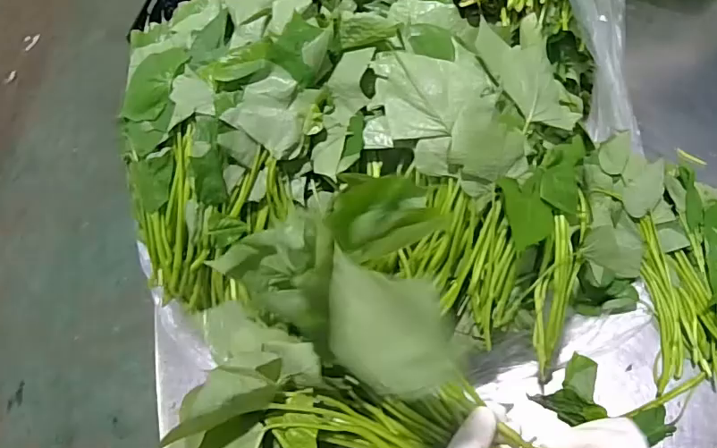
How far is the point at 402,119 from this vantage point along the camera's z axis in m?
0.402

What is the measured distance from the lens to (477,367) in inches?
19.14

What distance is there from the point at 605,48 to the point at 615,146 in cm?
11.0

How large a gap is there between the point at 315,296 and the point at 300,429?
93mm

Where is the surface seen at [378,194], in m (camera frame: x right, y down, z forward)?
(0.009, -0.014, 0.261)

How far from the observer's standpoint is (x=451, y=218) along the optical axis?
16.12 inches

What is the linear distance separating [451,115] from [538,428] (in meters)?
0.282

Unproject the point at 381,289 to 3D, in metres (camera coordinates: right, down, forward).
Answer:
(0.009, 0.027, 0.230)

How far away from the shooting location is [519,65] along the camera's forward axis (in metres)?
0.421

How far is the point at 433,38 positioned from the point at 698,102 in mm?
507

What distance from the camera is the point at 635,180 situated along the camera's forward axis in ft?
1.672

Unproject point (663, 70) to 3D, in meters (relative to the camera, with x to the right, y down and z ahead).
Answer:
(0.487, -0.267, 0.784)

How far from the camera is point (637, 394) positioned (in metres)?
0.449

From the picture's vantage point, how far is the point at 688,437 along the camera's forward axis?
0.415m

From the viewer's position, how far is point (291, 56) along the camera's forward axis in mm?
417

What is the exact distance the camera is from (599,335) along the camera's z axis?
0.488 m
